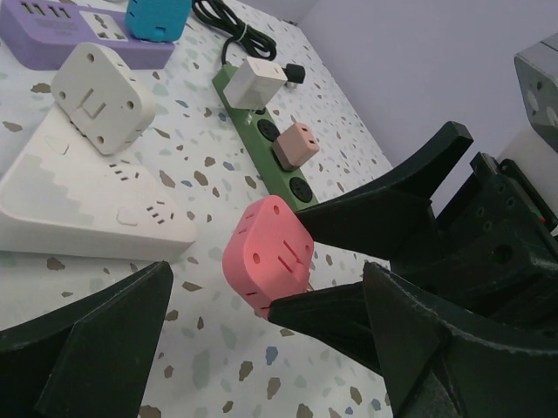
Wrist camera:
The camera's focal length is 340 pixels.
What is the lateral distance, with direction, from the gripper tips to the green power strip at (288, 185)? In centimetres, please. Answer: 1.4 cm right
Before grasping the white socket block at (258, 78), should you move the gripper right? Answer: no
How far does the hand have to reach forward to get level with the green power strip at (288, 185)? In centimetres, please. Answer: around 21.3 cm
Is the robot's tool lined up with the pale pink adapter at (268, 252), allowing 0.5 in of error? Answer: no
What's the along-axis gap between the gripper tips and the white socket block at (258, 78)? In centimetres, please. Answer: around 28.5 cm
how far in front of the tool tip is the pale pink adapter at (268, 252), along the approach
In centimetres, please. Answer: around 2.7 cm
